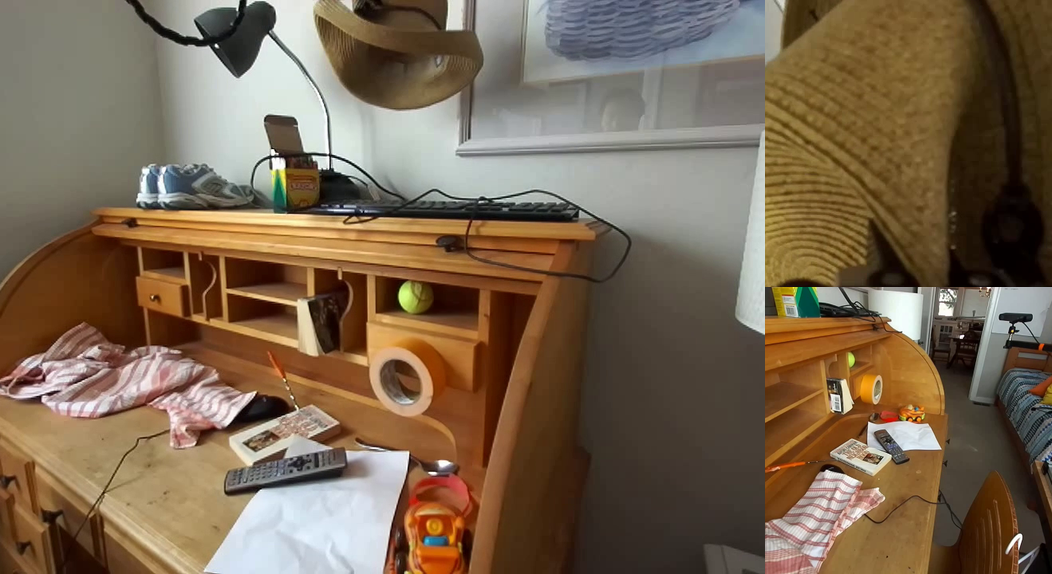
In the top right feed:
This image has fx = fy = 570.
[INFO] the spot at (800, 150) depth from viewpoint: 6.0 inches
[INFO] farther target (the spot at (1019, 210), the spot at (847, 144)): the spot at (1019, 210)
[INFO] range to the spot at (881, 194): 5.6 inches
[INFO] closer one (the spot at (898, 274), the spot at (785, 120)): the spot at (898, 274)
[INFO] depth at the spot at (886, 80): 6.0 inches
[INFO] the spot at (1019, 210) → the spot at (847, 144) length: 2.2 inches
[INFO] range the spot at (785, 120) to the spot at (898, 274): 2.1 inches
